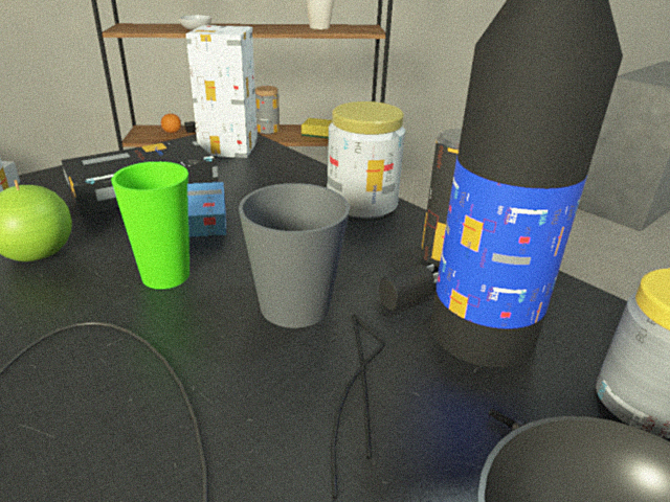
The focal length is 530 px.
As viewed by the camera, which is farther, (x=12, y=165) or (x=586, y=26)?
(x=12, y=165)

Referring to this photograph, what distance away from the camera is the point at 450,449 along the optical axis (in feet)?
1.185

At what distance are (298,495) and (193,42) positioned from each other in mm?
604

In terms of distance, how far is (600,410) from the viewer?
1.300ft

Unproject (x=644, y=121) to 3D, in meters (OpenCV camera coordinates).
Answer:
(1.299, -0.544, 2.308)

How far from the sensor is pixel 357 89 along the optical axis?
2.765m

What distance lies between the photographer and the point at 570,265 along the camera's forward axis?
86.94 inches

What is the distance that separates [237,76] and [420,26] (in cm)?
215.4

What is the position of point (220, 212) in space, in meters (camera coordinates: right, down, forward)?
(-0.126, -0.042, 0.583)

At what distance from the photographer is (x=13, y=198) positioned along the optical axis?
50.0 cm

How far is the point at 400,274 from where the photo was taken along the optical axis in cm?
48.6

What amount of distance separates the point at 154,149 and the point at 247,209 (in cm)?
32.7

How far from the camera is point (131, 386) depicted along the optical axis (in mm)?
397

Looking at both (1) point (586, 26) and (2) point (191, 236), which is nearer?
(1) point (586, 26)

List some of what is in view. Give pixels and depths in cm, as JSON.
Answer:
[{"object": "jar", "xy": [366, 157], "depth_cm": 59.2}, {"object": "plug", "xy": [407, 287], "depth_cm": 47.8}]

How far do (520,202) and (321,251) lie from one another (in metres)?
0.149

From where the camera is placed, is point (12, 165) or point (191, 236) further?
point (12, 165)

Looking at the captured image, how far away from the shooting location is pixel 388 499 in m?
0.327
